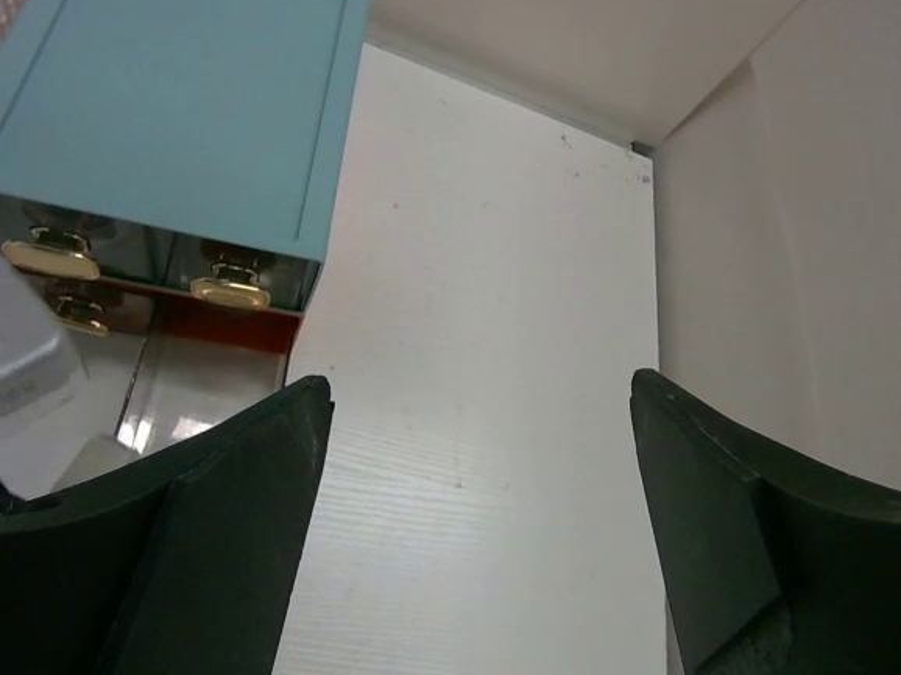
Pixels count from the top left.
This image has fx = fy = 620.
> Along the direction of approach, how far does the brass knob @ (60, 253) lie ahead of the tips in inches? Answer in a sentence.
Depth-wise, along the approach, the brass knob @ (60, 253) lies in front of the fingers by 4.8 inches.
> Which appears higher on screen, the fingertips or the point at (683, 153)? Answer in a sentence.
The point at (683, 153) is higher in the photo.
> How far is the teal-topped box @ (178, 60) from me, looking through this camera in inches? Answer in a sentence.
Seen from the camera, the teal-topped box @ (178, 60) lies at a depth of 12.7 inches.
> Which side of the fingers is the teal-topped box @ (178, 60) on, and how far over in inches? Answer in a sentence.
To line the gripper up with the teal-topped box @ (178, 60), it needs to move 6.5 inches to the left.
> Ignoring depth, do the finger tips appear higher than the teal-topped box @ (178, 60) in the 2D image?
No.
